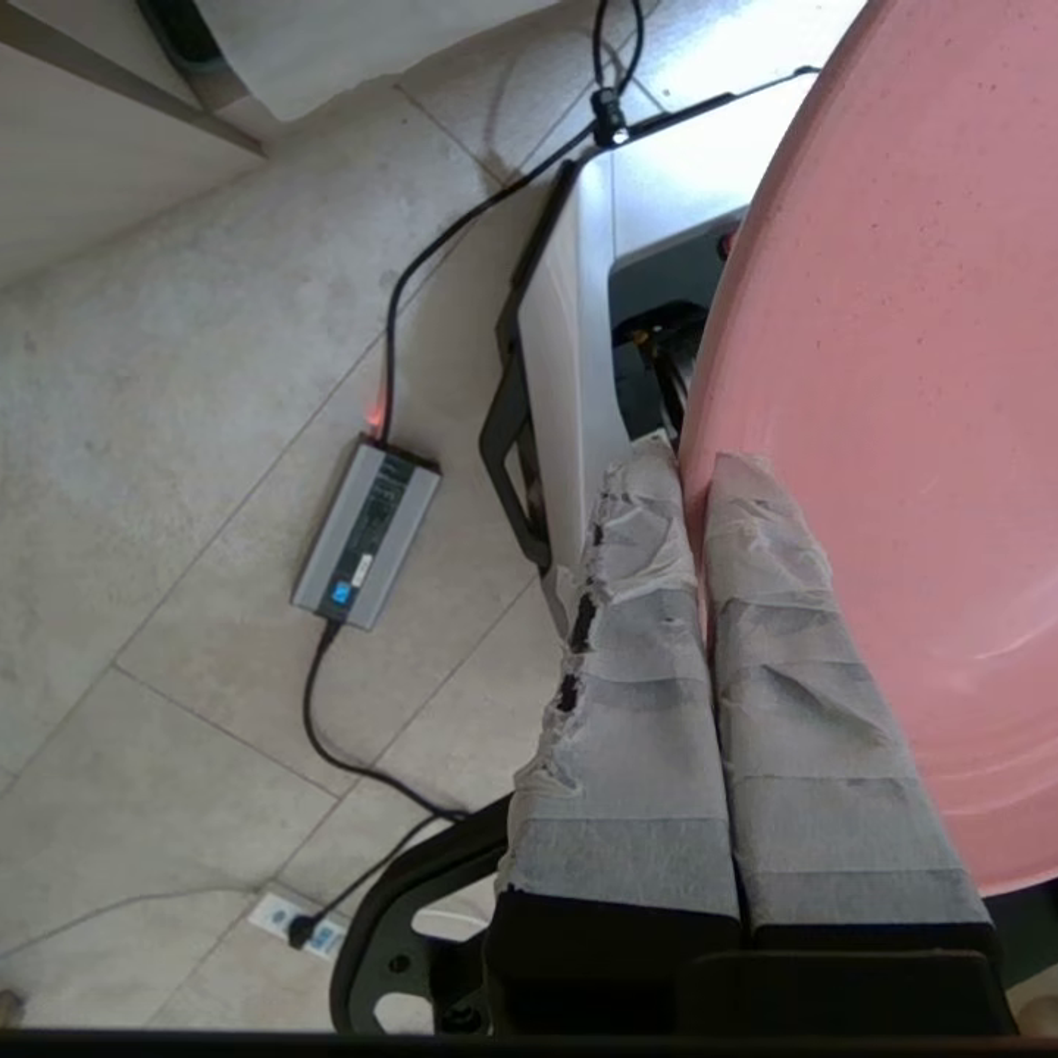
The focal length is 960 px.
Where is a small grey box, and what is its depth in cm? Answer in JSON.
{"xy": [346, 582], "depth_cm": 109.9}
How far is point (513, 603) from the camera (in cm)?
121.2
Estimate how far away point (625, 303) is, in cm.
91.1
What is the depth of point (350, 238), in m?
1.027
